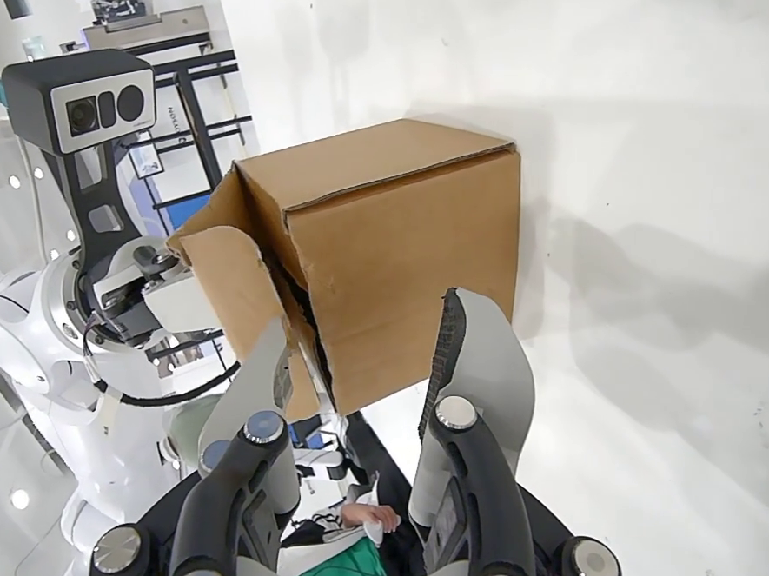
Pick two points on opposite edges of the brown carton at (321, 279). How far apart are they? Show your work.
Real size ~ 11.0 cm
Endpoints: (214, 307), (518, 228)
Size in the image = sqrt((518 - 214)**2 + (307 - 228)**2) = 314 px
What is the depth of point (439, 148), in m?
0.141
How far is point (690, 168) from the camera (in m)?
0.086
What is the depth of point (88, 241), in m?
0.244
